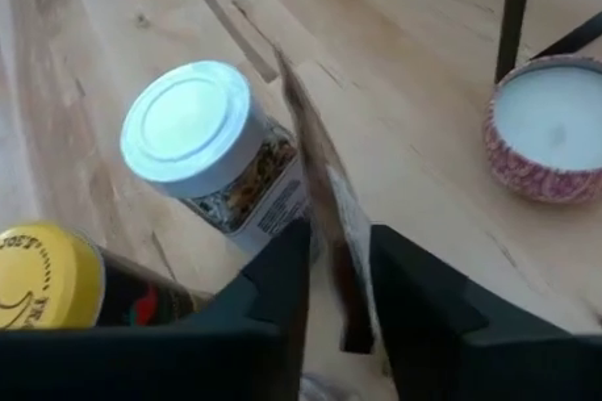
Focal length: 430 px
<question>Tell me the sideways offset of the yellow-topped jar at <41, 280> relative to the end effector. (Unit: inches) Tell me briefly.</question>
<answer>For the yellow-topped jar at <41, 280>: 3.2 inches to the left.</answer>
<question>Is the white-lidded jar at <208, 149> leftward or rightward of the gripper? Tell me briefly.</question>
<answer>Left, as far as I can tell.</answer>
<question>quick one: wrist camera frame, up or down for the fingers to point at the yellow-topped jar at <41, 280>
Answer in a sentence.</question>
<answer>The answer is down.</answer>
<question>Can you tell how far the white-lidded jar at <208, 149> is from the camera in inches? Tell me briefly.</question>
<answer>4.7 inches, roughly.</answer>
<question>In the end effector frame, what up/down move lines me up with the white-lidded jar at <208, 149> in inches? Tell me briefly.</question>
<answer>A correction of 0.7 inches up.</answer>
